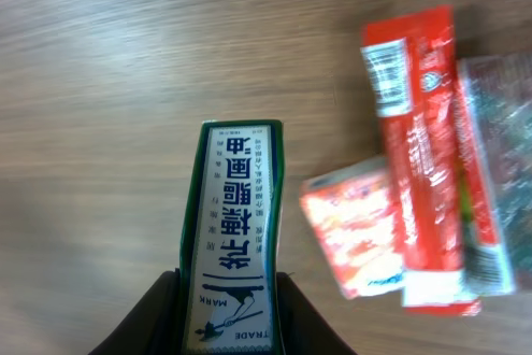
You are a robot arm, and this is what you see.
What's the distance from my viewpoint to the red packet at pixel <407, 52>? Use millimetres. 156 millimetres
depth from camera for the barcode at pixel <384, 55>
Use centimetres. 16.0 centimetres
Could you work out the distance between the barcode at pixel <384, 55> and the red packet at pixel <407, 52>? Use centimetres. 1.0 centimetres
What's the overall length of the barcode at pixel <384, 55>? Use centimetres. 3.4 centimetres
